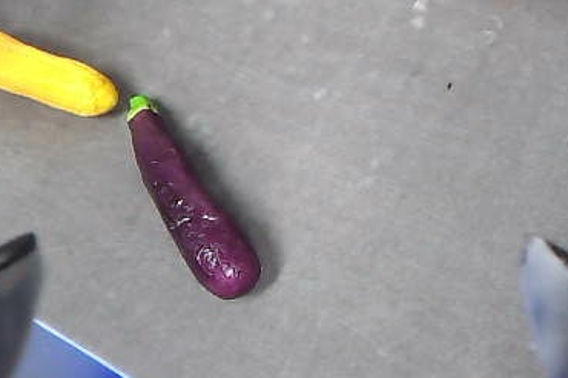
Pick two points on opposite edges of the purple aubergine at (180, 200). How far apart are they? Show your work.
Real size ≈ 3.1 cm
Edges: (160, 214), (202, 186)
Size in pixels = sqrt((202 - 160)^2 + (214 - 186)^2) = 50 px
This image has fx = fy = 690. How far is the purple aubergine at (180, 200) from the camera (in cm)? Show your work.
Depth = focal length * real size / size in pixels = 690 * 3.1 / 50 = 42.8 cm
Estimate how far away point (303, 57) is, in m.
0.491
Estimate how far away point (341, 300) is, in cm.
40.7
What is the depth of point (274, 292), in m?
0.418
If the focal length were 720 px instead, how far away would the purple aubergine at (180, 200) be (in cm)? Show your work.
Depth = focal length * real size / size in pixels = 720 * 3.1 / 50 = 44.6 cm
